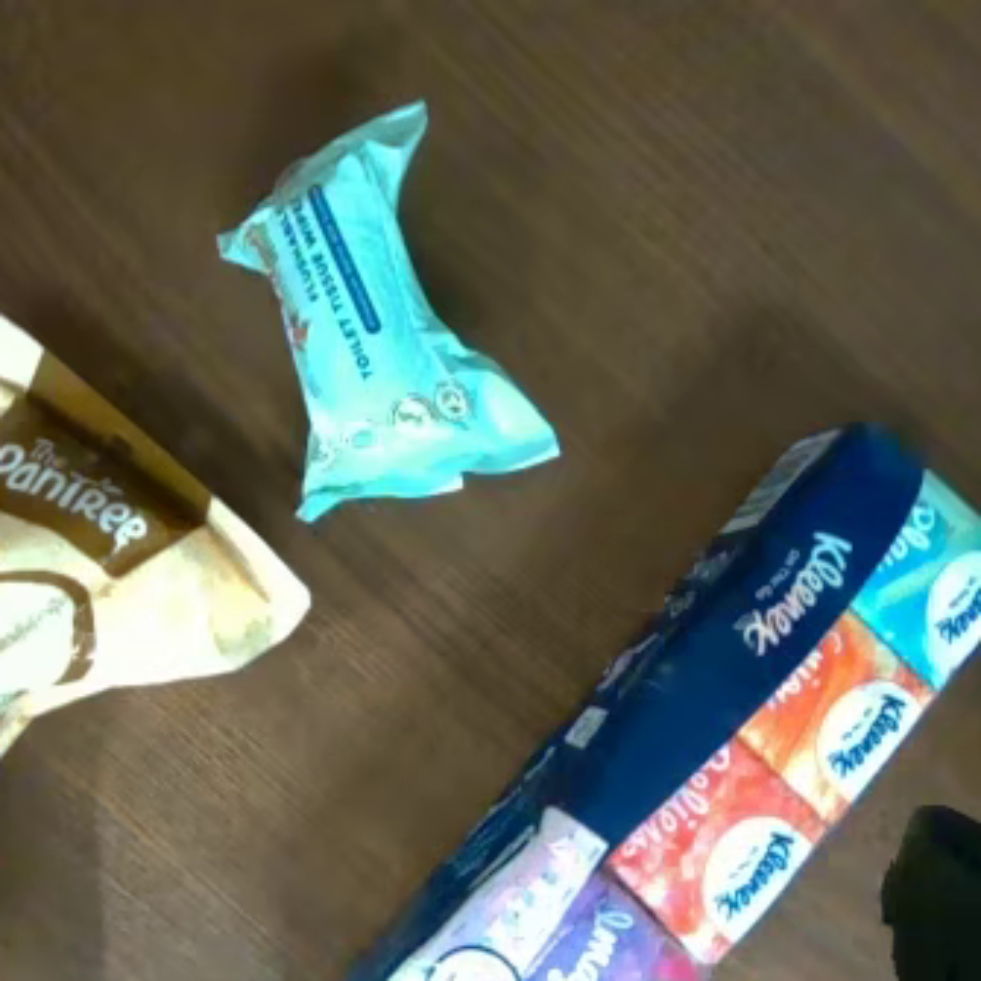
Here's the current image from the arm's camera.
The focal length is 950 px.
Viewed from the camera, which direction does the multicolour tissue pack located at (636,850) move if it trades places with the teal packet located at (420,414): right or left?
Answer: left
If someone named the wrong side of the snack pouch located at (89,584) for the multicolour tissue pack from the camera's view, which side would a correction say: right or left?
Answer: right
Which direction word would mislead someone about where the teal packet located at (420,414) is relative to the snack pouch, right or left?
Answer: left
